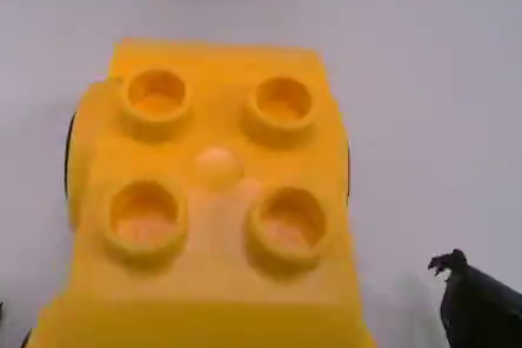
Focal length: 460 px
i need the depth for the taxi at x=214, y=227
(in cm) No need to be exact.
7 centimetres

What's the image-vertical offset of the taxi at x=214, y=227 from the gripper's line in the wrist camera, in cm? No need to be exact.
3 centimetres up

